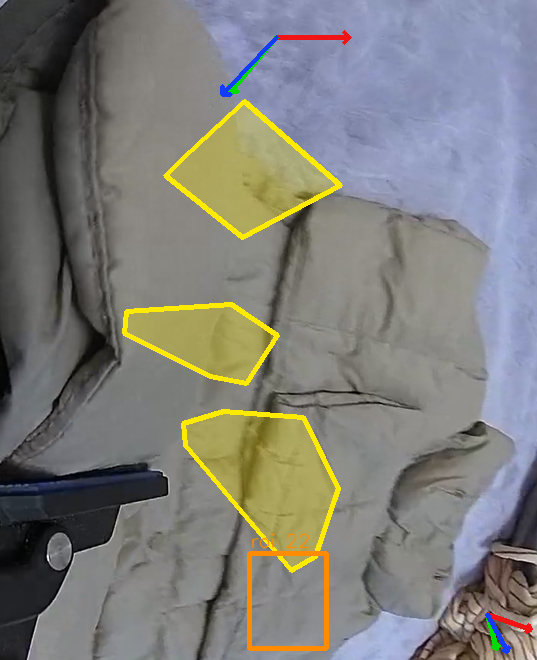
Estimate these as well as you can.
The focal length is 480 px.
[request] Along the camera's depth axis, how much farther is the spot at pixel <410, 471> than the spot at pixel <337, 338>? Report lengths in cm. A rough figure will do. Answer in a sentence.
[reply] Seen from the camera, the spot at pixel <410, 471> lies further off than the spot at pixel <337, 338> by about 9 cm.
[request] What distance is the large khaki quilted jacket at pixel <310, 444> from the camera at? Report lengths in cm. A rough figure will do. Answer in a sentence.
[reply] In this image, the depth of the large khaki quilted jacket at pixel <310, 444> is roughly 35 cm.
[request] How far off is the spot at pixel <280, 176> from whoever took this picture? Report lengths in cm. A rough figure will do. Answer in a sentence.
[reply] The spot at pixel <280, 176> has a depth from the camera of 31 cm.
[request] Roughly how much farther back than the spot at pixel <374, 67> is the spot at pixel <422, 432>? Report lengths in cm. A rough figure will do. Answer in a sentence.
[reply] Along the depth axis, the spot at pixel <422, 432> lies beyond the spot at pixel <374, 67> by 10 cm.
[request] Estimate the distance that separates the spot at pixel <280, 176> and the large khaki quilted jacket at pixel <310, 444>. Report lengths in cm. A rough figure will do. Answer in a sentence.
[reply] In the real scene, the spot at pixel <280, 176> and the large khaki quilted jacket at pixel <310, 444> are separated by 20 cm, point to point.
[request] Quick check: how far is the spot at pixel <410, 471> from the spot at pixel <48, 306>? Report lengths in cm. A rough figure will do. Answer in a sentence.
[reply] A straight line from the spot at pixel <410, 471> to the spot at pixel <48, 306> would be 42 cm long.
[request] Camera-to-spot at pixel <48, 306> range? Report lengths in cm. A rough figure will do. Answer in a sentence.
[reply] In this image, the depth of the spot at pixel <48, 306> is roughly 7 cm.
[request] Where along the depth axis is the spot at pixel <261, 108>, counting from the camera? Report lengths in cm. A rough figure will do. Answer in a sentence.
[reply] From the viewpoint of this photo, the spot at pixel <261, 108> is 29 cm away.
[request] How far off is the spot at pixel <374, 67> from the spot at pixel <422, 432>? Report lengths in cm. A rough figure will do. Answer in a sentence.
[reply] In the real scene, the spot at pixel <422, 432> and the spot at pixel <374, 67> are separated by 31 cm, point to point.
